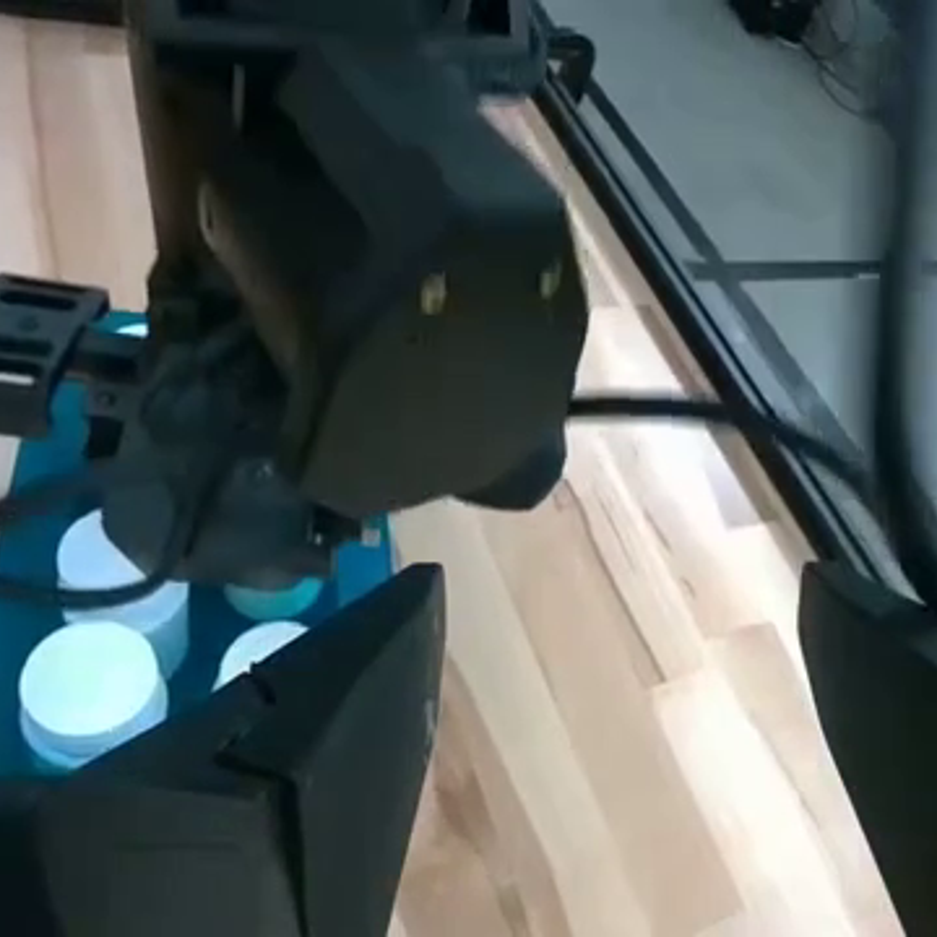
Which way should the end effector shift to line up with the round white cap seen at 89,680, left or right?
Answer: Left
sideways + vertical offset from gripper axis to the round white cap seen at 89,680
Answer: 147 millimetres left, 88 millimetres down
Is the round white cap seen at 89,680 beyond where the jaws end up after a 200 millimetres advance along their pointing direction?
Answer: No
